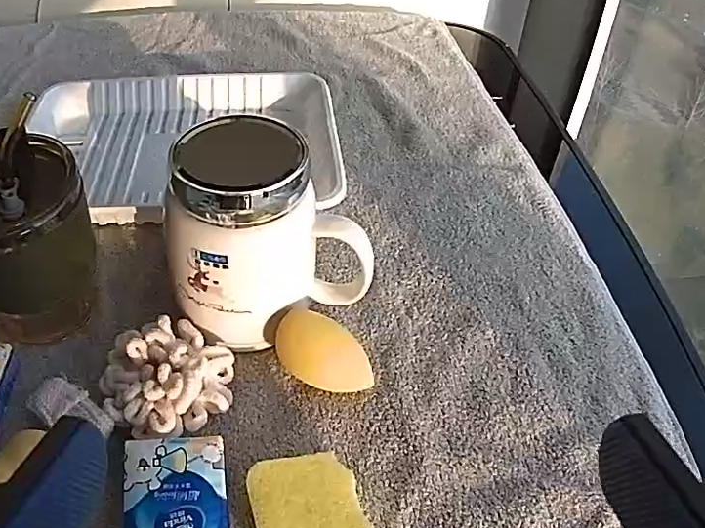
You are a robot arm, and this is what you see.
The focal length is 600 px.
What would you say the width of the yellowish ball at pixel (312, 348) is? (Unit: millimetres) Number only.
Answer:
38
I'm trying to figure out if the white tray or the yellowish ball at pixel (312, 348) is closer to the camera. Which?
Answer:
yellowish ball
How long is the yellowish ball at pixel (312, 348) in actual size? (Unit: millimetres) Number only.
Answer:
63
